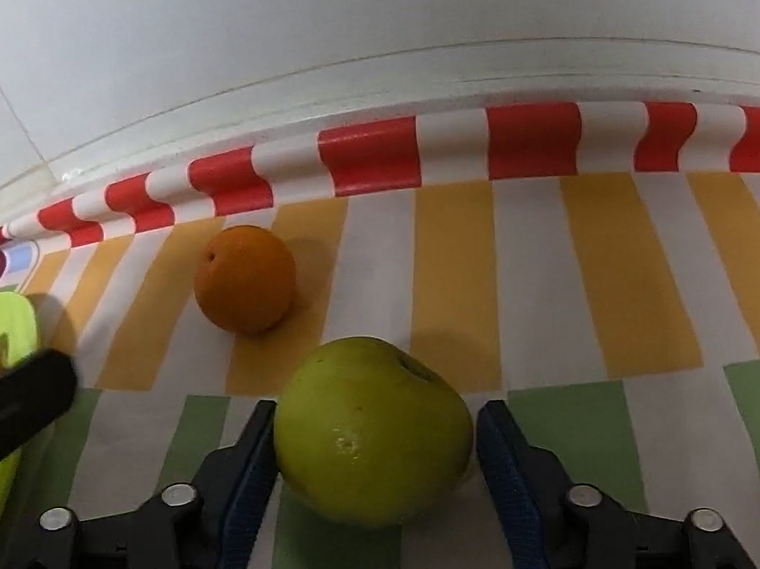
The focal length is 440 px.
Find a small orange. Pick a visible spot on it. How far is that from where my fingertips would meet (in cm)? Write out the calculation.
Where the fingertips would meet: at (384, 412), depth ~ 12.9 cm
Small orange: at (244, 278), depth ~ 15.1 cm
Ahead = object depth - fingertip depth = 15.1 - 12.9 = 2.2 cm
Right of the fingertips ~ -4.9 cm
Down from the fingertips ~ -4.1 cm
Straight-line distance = sqrt(ahead**2 + right**2 + down**2) = sqrt(2.2**2 + (-4.9)**2 + (-4.1)**2) = 6.8 cm
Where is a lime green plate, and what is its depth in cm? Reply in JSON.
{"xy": [5, 316], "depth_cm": 20.1}
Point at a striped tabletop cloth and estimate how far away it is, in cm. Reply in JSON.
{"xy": [731, 342], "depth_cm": 12.0}
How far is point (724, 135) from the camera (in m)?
0.159
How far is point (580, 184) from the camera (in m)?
0.188
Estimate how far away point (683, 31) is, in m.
0.148
